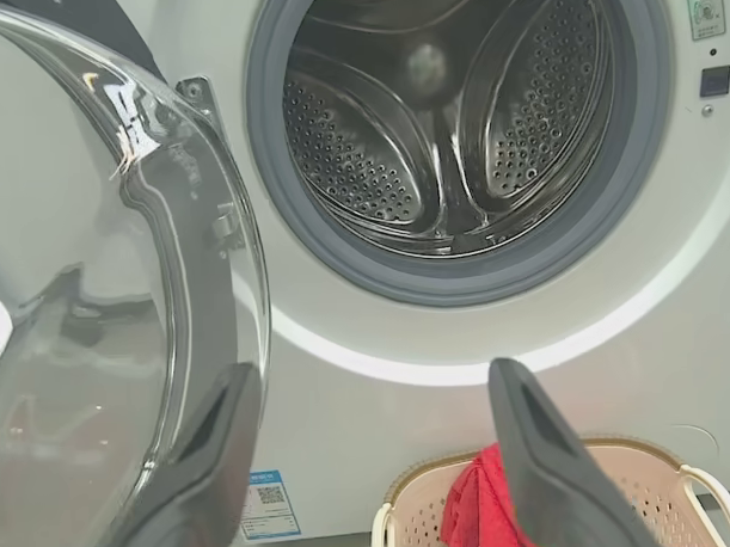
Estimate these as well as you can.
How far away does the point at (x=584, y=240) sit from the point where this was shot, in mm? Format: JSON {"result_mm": 534}
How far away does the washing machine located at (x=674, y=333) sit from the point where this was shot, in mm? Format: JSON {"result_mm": 561}
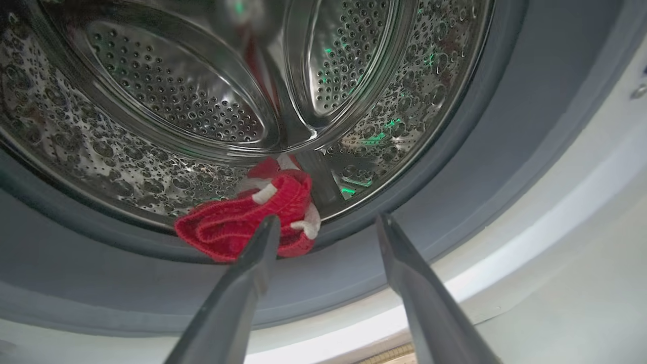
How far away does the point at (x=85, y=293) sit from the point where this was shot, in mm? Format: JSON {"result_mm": 136}
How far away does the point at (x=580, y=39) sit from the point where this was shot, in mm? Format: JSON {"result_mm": 98}
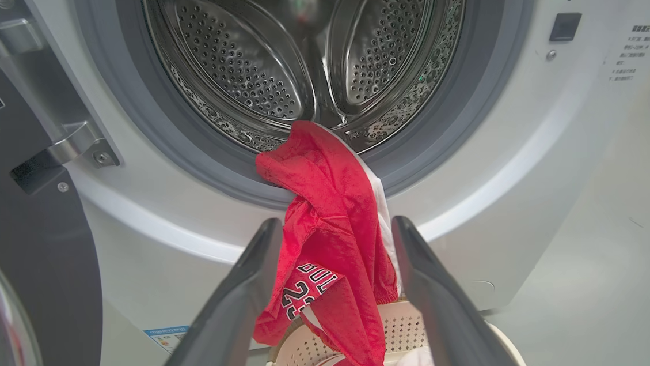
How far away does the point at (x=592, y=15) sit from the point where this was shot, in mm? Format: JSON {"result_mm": 213}
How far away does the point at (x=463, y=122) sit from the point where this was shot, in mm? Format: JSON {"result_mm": 280}
